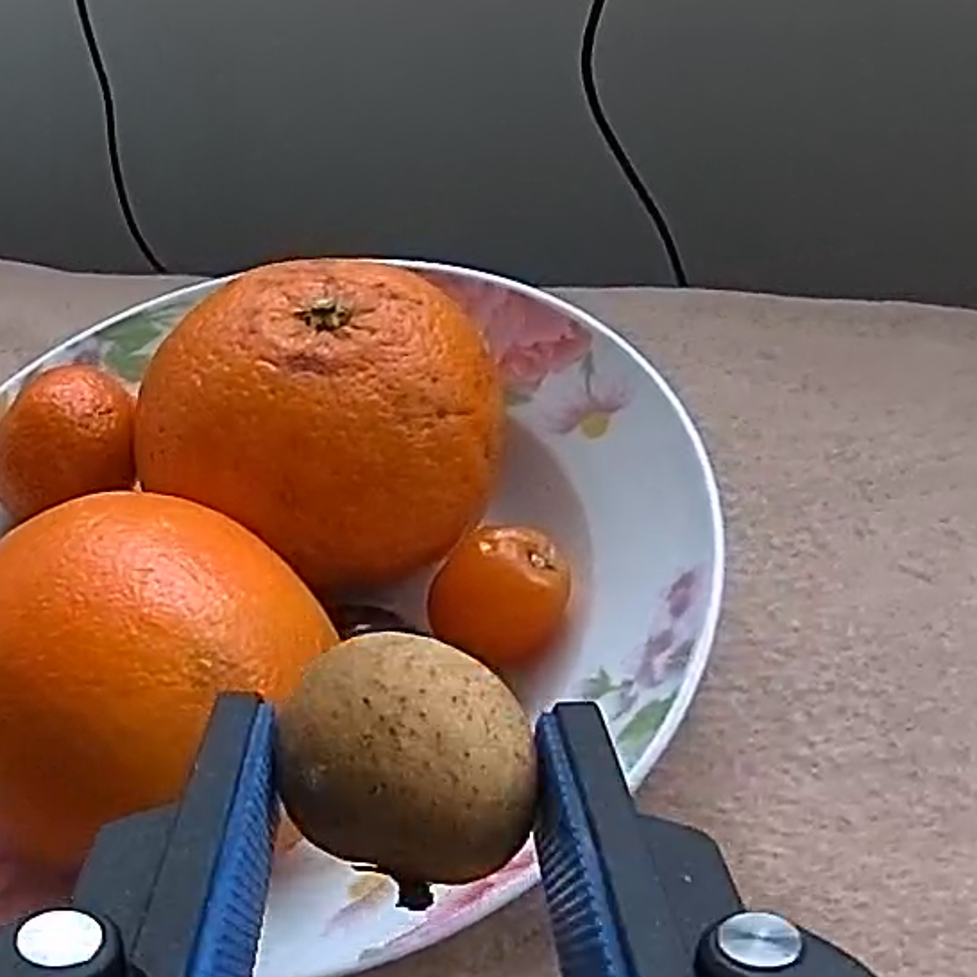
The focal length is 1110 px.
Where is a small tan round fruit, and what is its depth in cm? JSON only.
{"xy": [401, 747], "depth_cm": 10.9}
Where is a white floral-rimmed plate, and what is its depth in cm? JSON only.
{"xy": [611, 464], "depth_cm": 21.8}
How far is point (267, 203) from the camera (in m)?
0.485
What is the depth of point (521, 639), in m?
0.198
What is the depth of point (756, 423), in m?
0.250
